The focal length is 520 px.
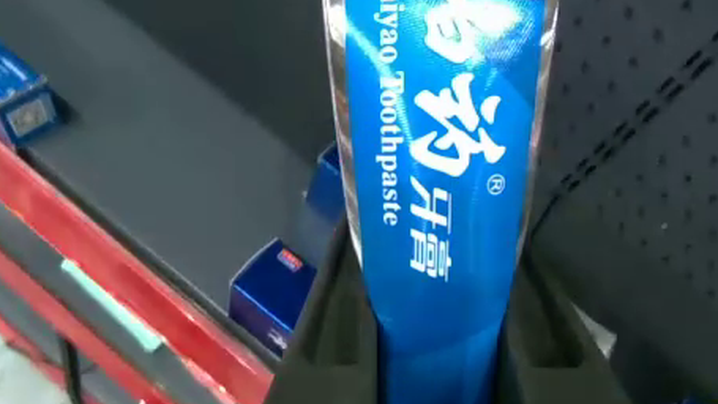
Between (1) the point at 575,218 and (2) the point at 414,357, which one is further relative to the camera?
(1) the point at 575,218

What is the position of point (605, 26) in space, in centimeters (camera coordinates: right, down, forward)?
(18.1, -12.9, 38.4)

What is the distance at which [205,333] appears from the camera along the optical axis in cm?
31.9

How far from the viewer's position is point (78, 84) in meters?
0.395

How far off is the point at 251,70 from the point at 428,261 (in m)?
0.401

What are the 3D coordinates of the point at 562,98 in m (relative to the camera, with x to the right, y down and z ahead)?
(0.168, -0.085, 0.430)

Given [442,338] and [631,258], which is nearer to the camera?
[442,338]

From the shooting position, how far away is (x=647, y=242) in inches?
17.39

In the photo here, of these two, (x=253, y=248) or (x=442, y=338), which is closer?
(x=442, y=338)

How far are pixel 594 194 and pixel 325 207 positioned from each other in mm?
242

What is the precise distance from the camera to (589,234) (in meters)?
0.453

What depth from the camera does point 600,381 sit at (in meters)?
0.076

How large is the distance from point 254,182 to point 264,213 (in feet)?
0.091

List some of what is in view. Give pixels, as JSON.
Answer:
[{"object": "blue toothpaste box", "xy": [441, 133]}]

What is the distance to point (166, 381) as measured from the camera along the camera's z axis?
669 mm

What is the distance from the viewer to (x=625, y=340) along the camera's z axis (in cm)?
41.4

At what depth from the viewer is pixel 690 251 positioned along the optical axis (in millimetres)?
428

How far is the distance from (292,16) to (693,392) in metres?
0.472
